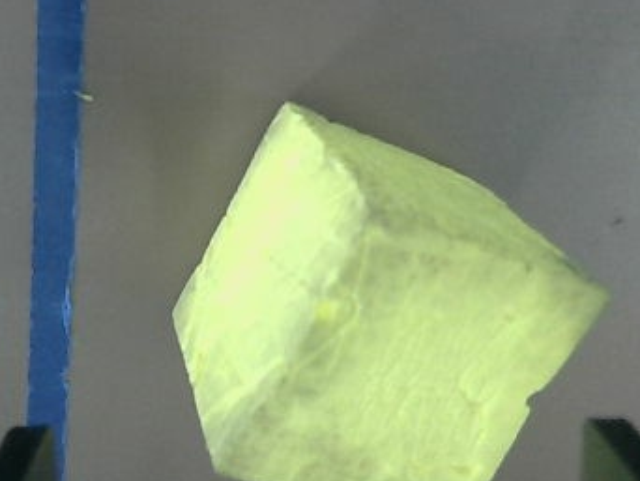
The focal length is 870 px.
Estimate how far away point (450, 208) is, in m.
0.17
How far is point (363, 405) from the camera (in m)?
0.16
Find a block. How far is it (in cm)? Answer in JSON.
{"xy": [375, 317], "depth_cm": 15.8}
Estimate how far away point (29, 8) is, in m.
0.18
